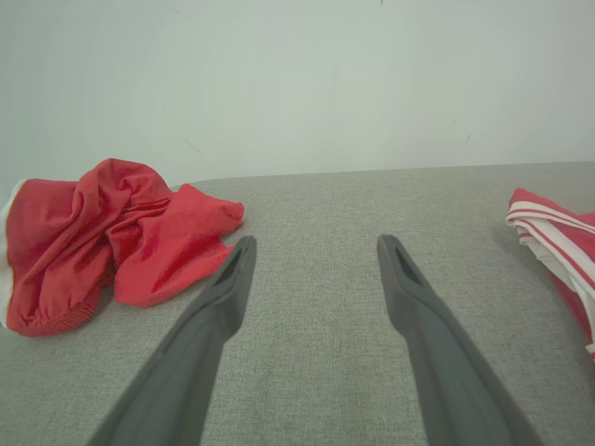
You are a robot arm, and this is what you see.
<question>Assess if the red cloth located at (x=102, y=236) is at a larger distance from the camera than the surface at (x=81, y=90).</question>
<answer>Nope</answer>
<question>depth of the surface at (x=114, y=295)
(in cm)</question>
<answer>28.4 cm</answer>
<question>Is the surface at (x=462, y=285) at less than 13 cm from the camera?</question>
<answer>Nope</answer>
